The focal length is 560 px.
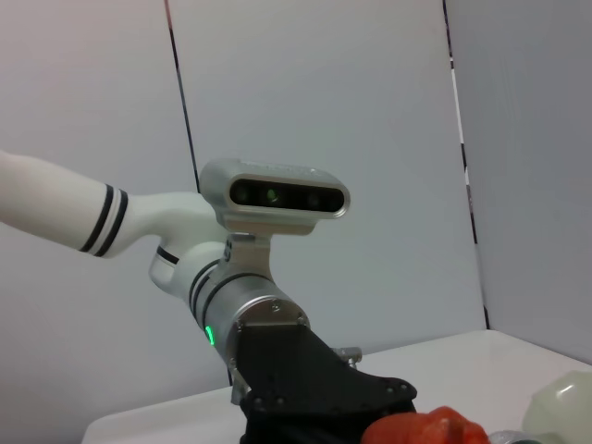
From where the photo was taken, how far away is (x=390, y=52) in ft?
2.682

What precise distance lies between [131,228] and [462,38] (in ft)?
1.964

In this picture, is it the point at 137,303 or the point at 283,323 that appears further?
the point at 137,303

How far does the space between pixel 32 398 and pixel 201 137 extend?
41.6cm

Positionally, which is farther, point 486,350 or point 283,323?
point 486,350

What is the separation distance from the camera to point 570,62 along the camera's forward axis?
24.50 inches

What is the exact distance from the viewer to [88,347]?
764mm

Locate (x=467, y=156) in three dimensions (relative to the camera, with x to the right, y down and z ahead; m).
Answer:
(0.248, -0.100, 0.843)

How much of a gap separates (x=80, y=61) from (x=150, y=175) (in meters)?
0.172

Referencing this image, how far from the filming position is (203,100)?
780 millimetres

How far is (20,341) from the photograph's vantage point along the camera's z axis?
2.441ft

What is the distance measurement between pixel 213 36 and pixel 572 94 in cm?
46.2

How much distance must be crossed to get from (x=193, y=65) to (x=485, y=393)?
559mm

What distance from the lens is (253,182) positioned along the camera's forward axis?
288 millimetres

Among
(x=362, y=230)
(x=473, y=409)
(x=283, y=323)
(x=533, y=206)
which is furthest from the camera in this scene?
(x=362, y=230)

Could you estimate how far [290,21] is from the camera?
2.599 feet

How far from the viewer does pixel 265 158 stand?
0.799 m

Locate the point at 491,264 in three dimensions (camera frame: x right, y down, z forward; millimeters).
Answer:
(282, 60, 838)

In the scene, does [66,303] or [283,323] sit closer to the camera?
[283,323]

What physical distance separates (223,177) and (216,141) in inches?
20.34

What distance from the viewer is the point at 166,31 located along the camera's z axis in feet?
2.506

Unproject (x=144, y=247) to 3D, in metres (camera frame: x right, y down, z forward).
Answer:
(-0.218, 0.033, 0.779)

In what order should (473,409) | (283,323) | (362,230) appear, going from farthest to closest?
(362,230) → (473,409) → (283,323)
